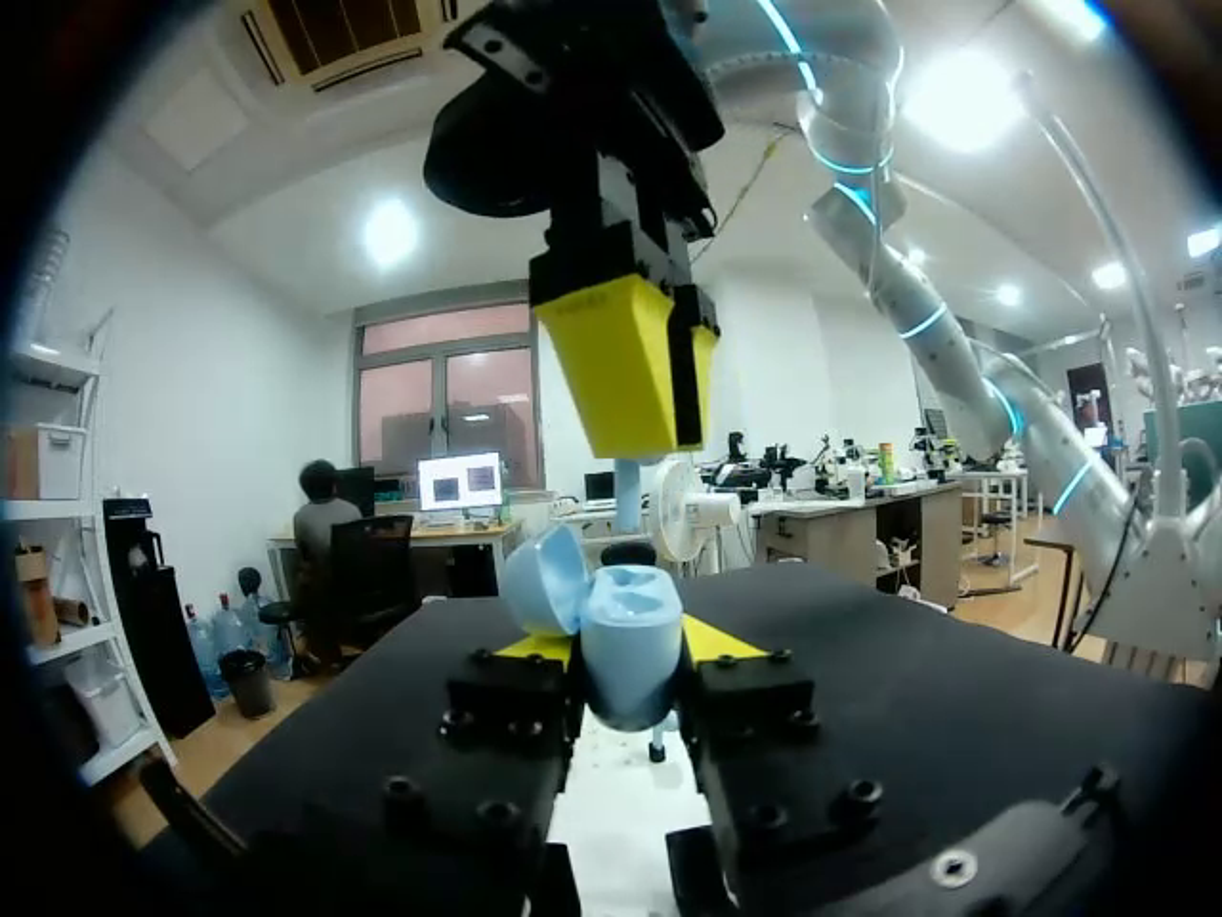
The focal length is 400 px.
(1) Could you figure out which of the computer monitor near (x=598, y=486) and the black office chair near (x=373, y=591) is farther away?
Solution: computer monitor
